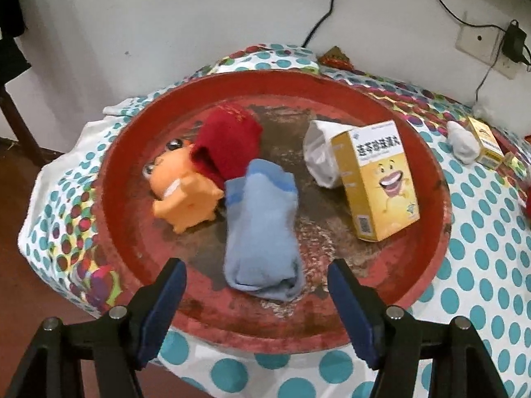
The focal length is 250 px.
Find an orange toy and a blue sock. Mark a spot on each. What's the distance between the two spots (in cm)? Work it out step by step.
Orange toy: pixel (182, 193), depth: about 16.8 cm
Blue sock: pixel (260, 234), depth: about 15.7 cm
Offset in the image plane: about 5.9 cm
Depth offset = 16.8 - 15.7 = 1.1 cm
Total distance = sqrt(offset in the image plane^2 + depth offset^2) = sqrt(5.9^2 + 1.1^2) = 6.0 cm
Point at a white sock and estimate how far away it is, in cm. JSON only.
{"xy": [463, 143], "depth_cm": 24.9}
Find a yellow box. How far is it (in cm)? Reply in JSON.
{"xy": [379, 181], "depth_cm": 17.1}
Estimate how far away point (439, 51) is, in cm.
32.3
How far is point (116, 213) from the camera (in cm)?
18.9
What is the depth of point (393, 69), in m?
0.392
